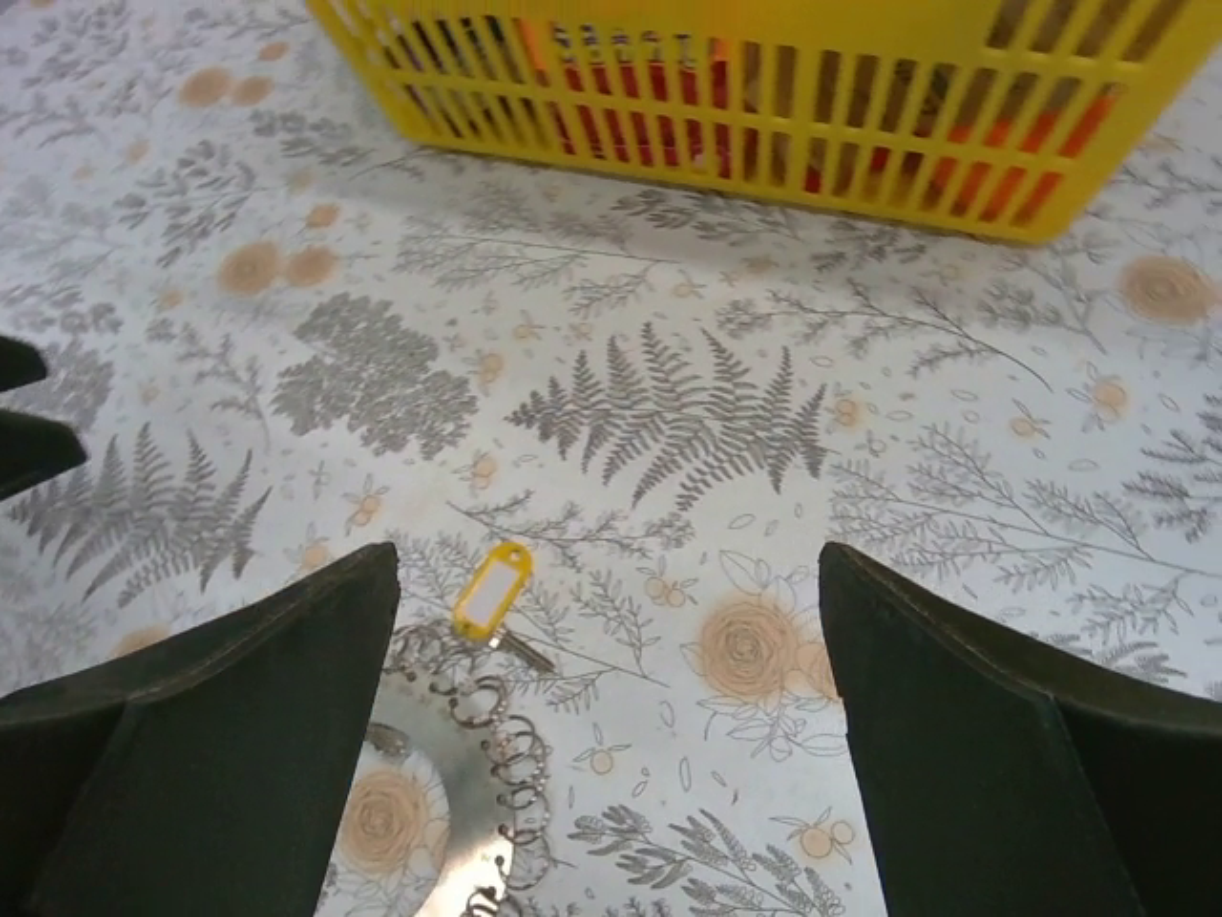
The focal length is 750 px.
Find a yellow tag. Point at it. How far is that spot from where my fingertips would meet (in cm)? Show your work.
Where the fingertips would meet: pixel (604, 563), depth ≈ 14.9 cm
Yellow tag: pixel (503, 574), depth ≈ 35.0 cm
Ahead = object depth - fingertip depth = 35.0 - 14.9 = 20.1 cm
Right of the fingertips ≈ -4.9 cm
Down from the fingertips ≈ 3.1 cm
Straight-line distance = √(ahead² + right² + down²) = √(20.1² + (-4.9)² + 3.1²) = 20.9 cm
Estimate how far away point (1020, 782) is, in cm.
7.5
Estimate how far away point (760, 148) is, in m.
0.363
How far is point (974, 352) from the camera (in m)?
0.357
